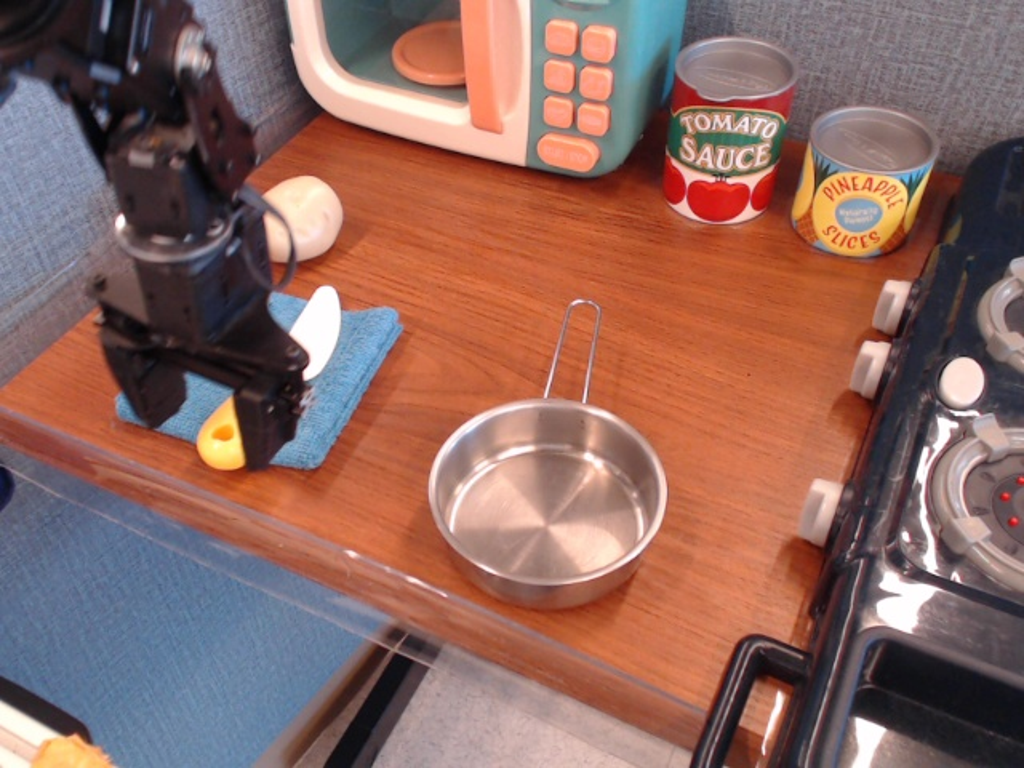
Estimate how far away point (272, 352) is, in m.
0.37
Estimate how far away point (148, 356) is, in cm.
40.9
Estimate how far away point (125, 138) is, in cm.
32.9
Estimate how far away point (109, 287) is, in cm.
39.5
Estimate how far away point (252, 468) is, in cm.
41.1
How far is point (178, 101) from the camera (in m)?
0.31
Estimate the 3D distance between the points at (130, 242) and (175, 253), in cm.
1.7
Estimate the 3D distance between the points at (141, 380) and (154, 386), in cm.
1.0
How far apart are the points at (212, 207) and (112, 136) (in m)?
0.04
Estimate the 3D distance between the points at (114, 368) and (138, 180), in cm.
10.7
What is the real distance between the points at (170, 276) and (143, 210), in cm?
2.7
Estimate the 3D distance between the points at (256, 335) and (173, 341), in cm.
3.2
